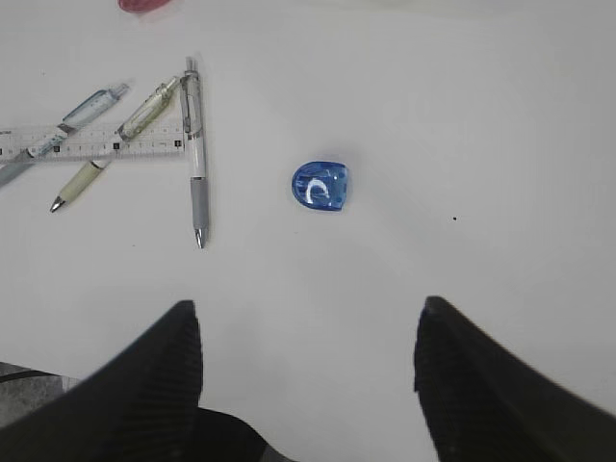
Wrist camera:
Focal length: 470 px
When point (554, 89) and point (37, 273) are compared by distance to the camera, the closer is point (554, 89).
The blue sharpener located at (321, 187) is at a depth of 35cm.
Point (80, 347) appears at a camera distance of 39cm.
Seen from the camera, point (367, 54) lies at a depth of 36cm.
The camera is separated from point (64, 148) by 38cm.
